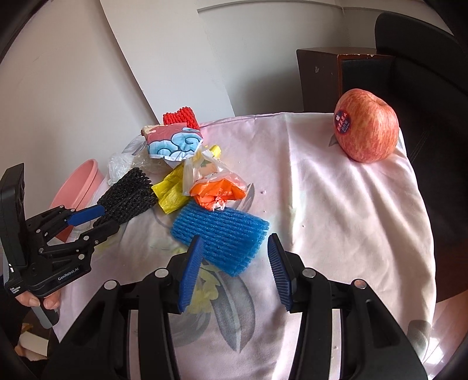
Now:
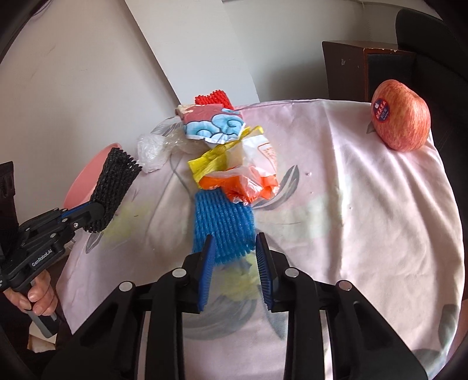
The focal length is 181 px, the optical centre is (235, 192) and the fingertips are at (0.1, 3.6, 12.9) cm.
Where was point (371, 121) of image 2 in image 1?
[334, 133]
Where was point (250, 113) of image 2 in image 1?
[214, 130]
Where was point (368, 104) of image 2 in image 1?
[332, 114]
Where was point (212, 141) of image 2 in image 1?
[171, 158]
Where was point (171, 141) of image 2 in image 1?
[138, 162]
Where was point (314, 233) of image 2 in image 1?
[264, 252]
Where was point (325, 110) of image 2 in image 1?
[287, 124]
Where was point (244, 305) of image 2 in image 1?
[200, 317]
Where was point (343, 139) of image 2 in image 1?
[301, 154]
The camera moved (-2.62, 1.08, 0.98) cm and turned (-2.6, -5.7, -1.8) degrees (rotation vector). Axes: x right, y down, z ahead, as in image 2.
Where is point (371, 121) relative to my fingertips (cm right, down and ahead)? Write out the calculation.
In image 1: (334, 133)
Lens distortion: too large to triangulate
Estimated depth ≈ 17.0 cm
Right of the camera ≈ 17.7 cm
Down from the camera ≈ -9.2 cm
From the fingertips = (right, down, depth) − fingertips = (17.7, -9.2, 17.0) − (0.1, 3.6, 12.9) = (17.6, -12.8, 4.1) cm
Would the fingertips close on that exact spot? no
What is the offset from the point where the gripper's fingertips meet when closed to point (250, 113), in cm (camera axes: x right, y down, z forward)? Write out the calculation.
In image 1: (214, 130)
Lens distortion: too large to triangulate
Estimated depth ≈ 26.3 cm
Right of the camera ≈ 2.4 cm
Down from the camera ≈ -12.4 cm
From the fingertips = (right, down, depth) − fingertips = (2.4, -12.4, 26.3) − (0.1, 3.6, 12.9) = (2.3, -16.0, 13.4) cm
Would the fingertips close on that exact spot? no
